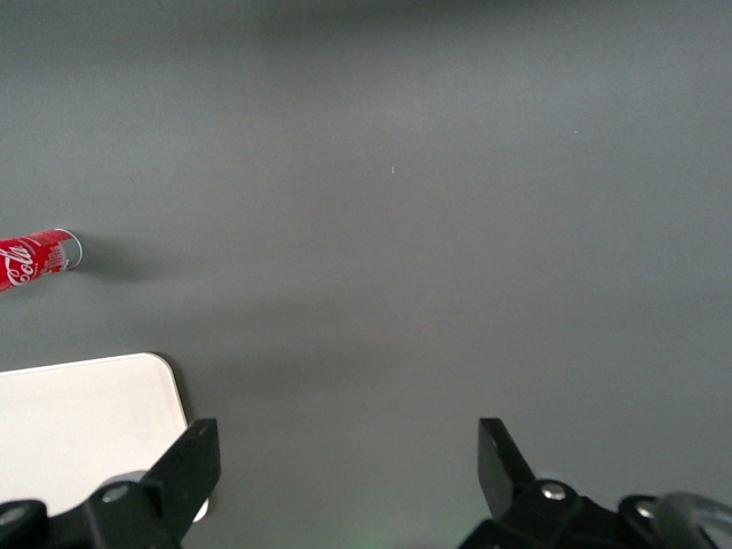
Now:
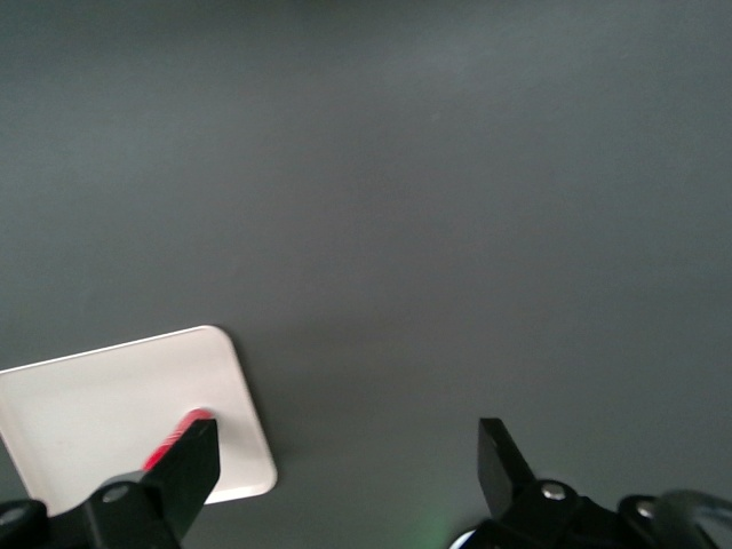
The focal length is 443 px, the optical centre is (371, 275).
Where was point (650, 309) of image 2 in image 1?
[569, 376]
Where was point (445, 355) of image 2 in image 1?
[374, 403]
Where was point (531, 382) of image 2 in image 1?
[454, 435]
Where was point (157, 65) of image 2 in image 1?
[108, 97]
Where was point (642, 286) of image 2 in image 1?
[564, 355]
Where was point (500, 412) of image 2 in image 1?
[422, 461]
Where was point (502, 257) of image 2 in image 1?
[435, 317]
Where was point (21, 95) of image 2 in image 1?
out of view
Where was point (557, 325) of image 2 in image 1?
[482, 384]
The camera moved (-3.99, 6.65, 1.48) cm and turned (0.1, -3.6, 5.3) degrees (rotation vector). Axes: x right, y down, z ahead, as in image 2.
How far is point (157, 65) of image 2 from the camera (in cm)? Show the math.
Same point in image 1: (108, 97)
Lens distortion: small
Without the rotation = (108, 97) rotated by (-0.1, 3.6, -5.3) degrees = (130, 127)
Disparity in y = 127 − 65 = 62 px
Pixels from centre = 127 − 275 = -148 px
Depth = (focal length × move down − pixels from centre × move ahead) / disparity = (443 × 6.65 − (-148) × 1.48) / 62 = (2945.95 − (-219.04)) / 62 = 3164.99 / 62 = 51.0 cm
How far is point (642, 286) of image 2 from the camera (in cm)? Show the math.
Same point in image 1: (564, 355)
Lens distortion: small
Without the rotation = (564, 355) rotated by (-0.1, 3.6, -5.3) degrees = (605, 338)
Disparity in y = 338 − 286 = 52 px
Pixels from centre = 338 − 275 = 63 px
Depth = (focal length × move down − pixels from centre × move ahead) / disparity = (443 × 6.65 − 63 × 1.48) / 52 = (2945.95 − 93.24) / 52 = 2852.71 / 52 = 54.9 cm
